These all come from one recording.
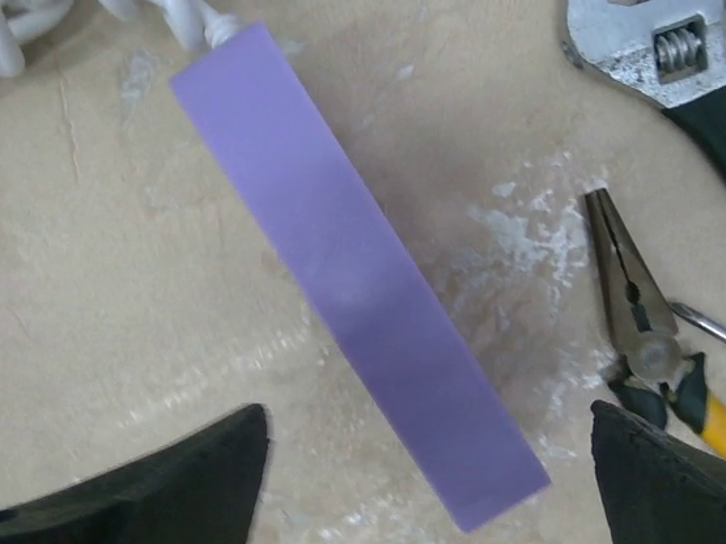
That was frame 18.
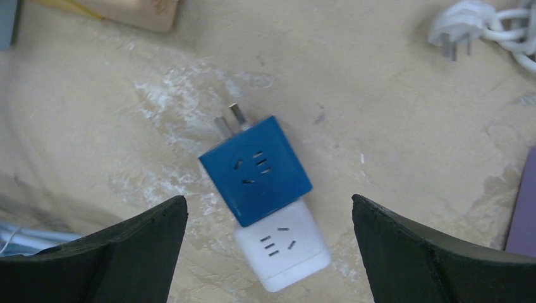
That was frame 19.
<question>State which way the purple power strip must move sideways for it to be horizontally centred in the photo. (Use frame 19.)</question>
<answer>left</answer>
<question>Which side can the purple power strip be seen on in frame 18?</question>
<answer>left</answer>
